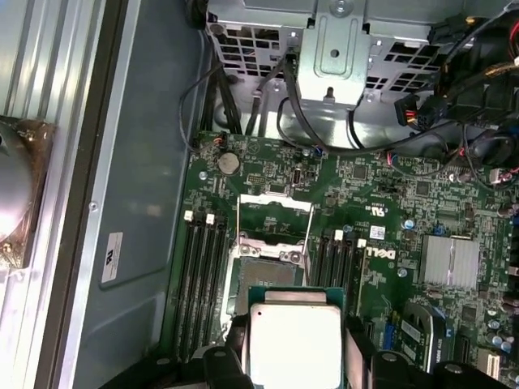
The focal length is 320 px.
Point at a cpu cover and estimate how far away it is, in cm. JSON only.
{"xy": [276, 200], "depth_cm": 30.3}
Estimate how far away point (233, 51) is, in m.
0.28
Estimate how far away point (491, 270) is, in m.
0.28
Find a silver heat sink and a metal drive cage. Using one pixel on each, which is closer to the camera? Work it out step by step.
Silver heat sink: at (450, 259), depth ~ 27.8 cm
Metal drive cage: at (332, 57), depth ~ 23.0 cm
Compare the depths: 23.0 < 27.8
Closer: metal drive cage
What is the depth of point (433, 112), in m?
0.21
